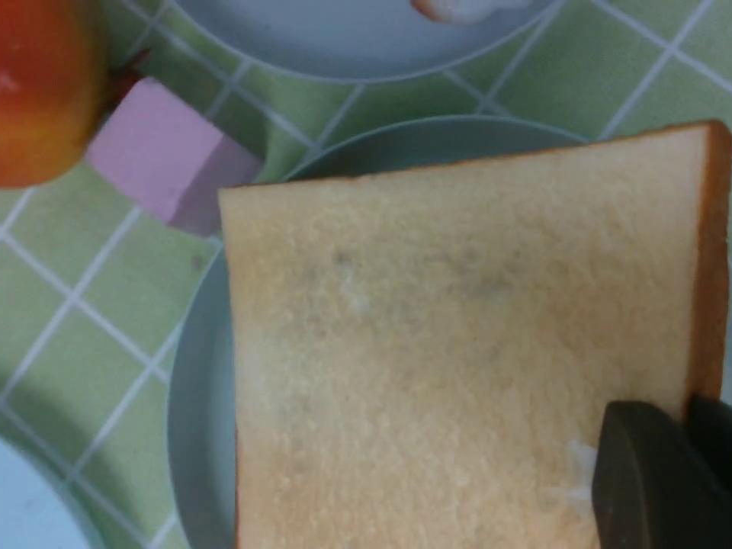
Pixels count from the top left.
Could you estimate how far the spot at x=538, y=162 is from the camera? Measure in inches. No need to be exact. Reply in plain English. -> The z-distance from the camera to the spot at x=538, y=162 is 5 in.
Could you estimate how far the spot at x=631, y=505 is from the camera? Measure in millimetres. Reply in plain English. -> The z-distance from the camera to the spot at x=631, y=505 is 91 mm.
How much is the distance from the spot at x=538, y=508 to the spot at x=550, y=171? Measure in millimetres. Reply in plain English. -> The distance separating the spot at x=538, y=508 and the spot at x=550, y=171 is roughly 67 mm.
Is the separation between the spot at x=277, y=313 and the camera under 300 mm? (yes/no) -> yes
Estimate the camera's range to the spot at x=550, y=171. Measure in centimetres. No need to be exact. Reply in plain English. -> The distance from the camera to the spot at x=550, y=171 is 14 cm.
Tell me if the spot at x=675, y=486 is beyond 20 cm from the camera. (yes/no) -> no
